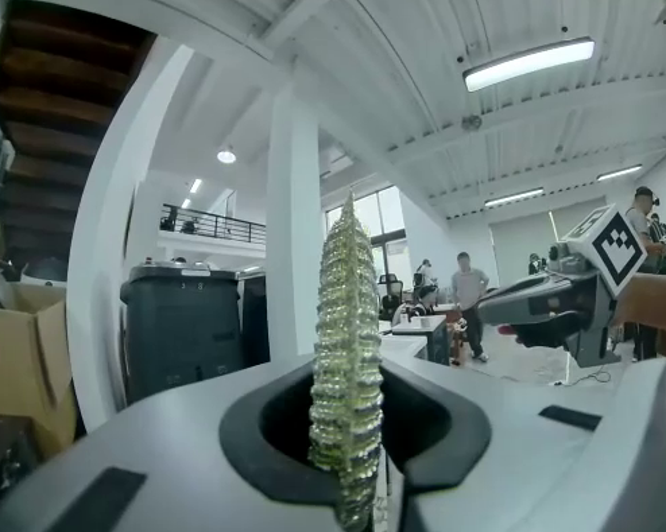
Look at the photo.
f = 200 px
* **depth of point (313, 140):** 1.2m
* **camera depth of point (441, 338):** 1.9m
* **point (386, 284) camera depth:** 3.8m
